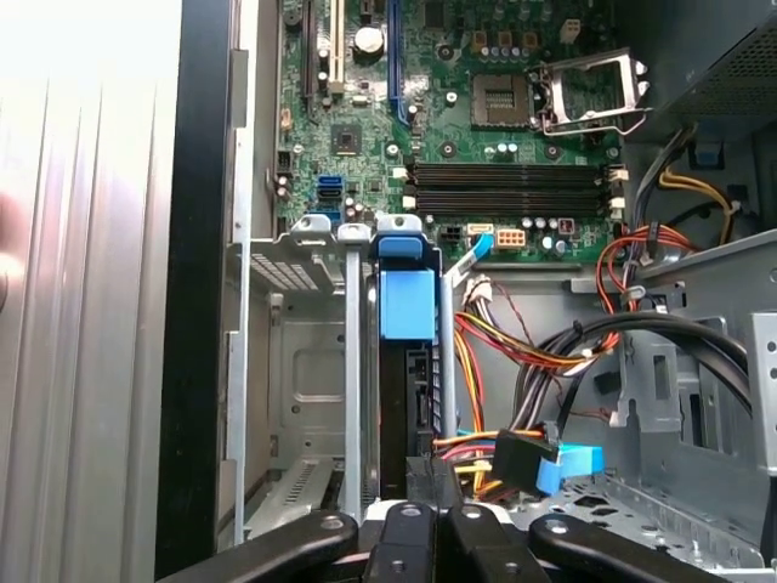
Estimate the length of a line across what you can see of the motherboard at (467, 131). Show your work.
Actual size ≈ 23.4 cm
Edges: (279, 131), (606, 131)
Size in pixels = 606 - 279 = 327 px
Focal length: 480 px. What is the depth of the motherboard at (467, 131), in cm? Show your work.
Depth = focal length * actual size / size in pixels = 480 * 23.4 / 327 = 34.3 cm
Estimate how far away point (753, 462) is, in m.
0.23
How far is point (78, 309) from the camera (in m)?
0.34
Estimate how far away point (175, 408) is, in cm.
16.1
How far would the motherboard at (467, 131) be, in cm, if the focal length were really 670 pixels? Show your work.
Depth = focal length * actual size / size in pixels = 670 * 23.4 / 327 = 47.9 cm
